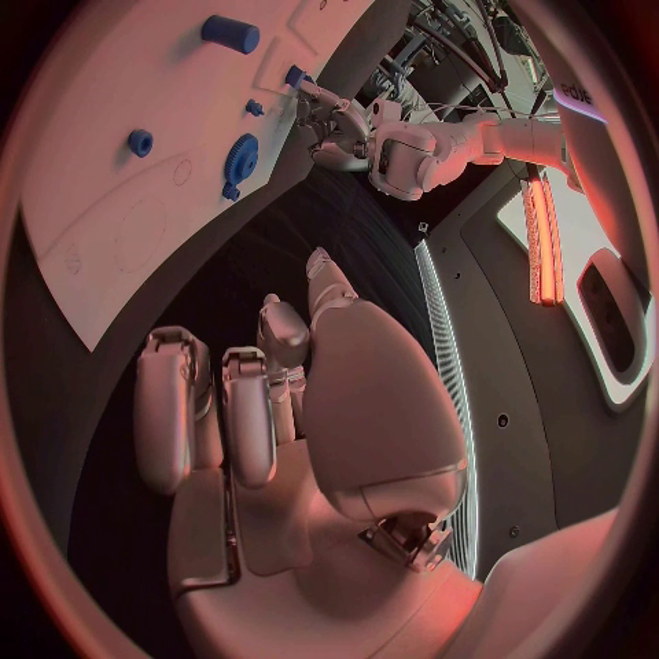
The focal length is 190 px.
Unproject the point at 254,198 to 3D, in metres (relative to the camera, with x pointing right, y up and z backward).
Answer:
(-0.164, 0.248, -0.380)

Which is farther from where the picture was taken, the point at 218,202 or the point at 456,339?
the point at 456,339

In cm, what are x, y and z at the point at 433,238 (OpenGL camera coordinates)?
(155.8, 103.9, -225.6)

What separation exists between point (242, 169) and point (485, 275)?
2.067 m

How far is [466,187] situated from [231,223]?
307.0 centimetres

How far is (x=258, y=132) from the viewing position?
199 mm

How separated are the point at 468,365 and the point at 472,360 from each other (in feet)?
0.168

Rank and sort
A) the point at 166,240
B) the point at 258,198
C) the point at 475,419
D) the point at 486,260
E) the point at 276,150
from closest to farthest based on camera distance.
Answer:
the point at 166,240 → the point at 276,150 → the point at 258,198 → the point at 475,419 → the point at 486,260

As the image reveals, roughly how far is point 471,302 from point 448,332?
33.3cm

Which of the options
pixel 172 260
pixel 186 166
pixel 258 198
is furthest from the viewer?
pixel 258 198

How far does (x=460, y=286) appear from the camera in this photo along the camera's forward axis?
159.6 centimetres

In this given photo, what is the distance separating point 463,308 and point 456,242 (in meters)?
0.844

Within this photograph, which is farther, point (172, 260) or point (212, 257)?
point (212, 257)

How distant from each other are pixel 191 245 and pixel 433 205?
2.942 meters

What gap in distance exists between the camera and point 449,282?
5.711 feet

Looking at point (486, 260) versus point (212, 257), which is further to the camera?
point (486, 260)

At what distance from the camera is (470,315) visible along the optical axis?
139.3cm

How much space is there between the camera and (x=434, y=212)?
2.215m

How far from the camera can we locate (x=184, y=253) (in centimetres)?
23.4

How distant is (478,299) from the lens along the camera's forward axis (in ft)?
4.484

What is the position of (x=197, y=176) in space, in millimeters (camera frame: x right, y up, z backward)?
(-140, 135, -149)

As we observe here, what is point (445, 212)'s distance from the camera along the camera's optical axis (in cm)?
216.5

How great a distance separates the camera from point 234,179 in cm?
20.5
